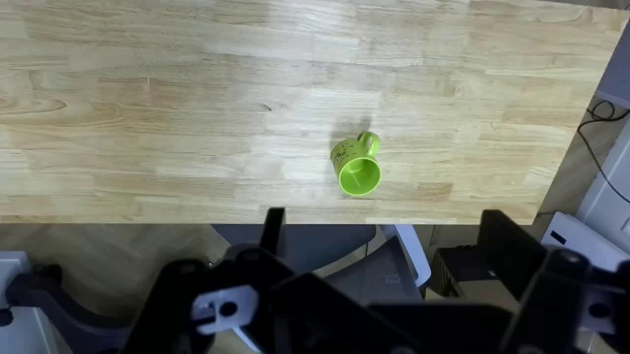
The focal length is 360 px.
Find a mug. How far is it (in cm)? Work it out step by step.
Location: (364, 178)
Edge pixels: (351, 139), (369, 192)
Size in the image = √((369 - 351)² + (192 - 139)²) = 56 px
Actual size ≈ 11.6 cm
Distance from the camera = focal length · actual size / size in the image = 360 · 11.6 / 56 = 74.6 cm
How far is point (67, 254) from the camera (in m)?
1.639
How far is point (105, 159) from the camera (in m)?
0.719
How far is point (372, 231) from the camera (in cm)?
119.2
